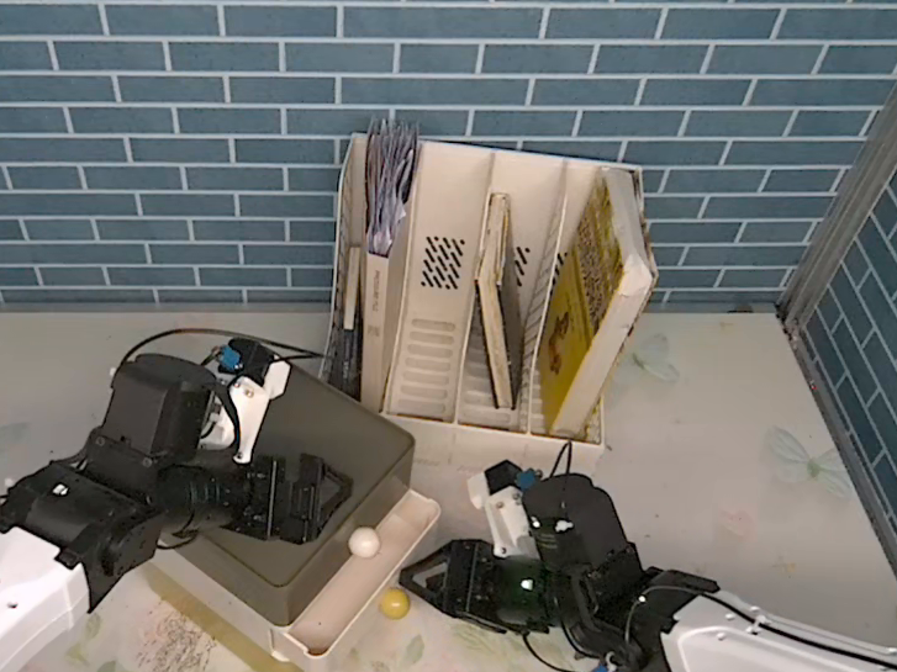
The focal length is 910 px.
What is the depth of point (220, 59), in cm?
98.9
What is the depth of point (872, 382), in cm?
111.5
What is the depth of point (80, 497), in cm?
55.9
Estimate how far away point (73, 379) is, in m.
1.16
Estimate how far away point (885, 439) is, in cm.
109.1
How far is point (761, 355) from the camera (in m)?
1.21
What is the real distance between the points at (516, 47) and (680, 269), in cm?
42.1
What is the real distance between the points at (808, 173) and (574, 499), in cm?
67.7
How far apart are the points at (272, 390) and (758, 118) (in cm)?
71.1
